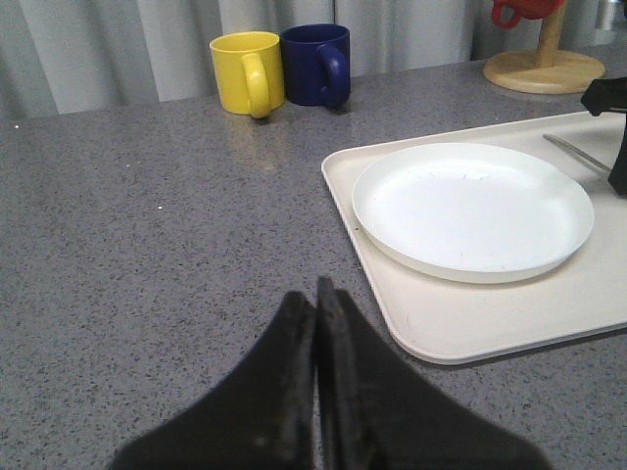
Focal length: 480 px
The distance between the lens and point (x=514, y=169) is 446 millimeters.
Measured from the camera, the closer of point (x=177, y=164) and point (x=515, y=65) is point (x=177, y=164).
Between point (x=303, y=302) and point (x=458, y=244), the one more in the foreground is point (x=303, y=302).
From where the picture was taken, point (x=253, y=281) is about 359 millimeters away.
